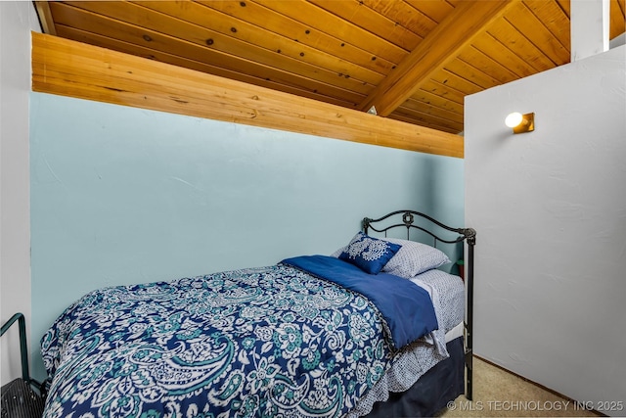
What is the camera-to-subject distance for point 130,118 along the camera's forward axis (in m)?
1.59

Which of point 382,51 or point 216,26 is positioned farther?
point 382,51

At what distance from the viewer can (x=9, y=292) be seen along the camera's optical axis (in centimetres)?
110

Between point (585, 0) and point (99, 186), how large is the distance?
10.3ft

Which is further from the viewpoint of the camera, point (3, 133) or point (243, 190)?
point (243, 190)

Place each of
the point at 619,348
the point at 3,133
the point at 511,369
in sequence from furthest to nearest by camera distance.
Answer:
the point at 511,369 > the point at 619,348 > the point at 3,133

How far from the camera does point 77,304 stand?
1.31 meters

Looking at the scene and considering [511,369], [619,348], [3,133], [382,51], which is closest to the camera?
[3,133]

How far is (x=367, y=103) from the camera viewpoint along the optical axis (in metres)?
2.90

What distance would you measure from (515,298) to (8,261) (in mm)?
2802

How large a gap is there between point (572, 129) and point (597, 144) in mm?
150

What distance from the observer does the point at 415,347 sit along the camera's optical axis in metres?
1.40

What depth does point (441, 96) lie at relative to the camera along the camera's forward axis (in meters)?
3.08

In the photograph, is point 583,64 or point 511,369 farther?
point 511,369

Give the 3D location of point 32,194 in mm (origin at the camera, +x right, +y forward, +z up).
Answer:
(-1383, 1343, 72)

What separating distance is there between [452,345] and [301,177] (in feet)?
5.05

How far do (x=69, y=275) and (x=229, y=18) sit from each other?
1.84 m

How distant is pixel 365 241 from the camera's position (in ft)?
6.78

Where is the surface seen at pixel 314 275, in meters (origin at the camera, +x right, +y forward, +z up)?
(0.01, 1.74, -0.42)

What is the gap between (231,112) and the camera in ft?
6.29

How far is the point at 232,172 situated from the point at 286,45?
3.63 ft

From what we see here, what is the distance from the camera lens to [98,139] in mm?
1506

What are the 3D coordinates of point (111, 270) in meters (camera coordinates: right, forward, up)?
(-1.14, 1.53, -0.35)
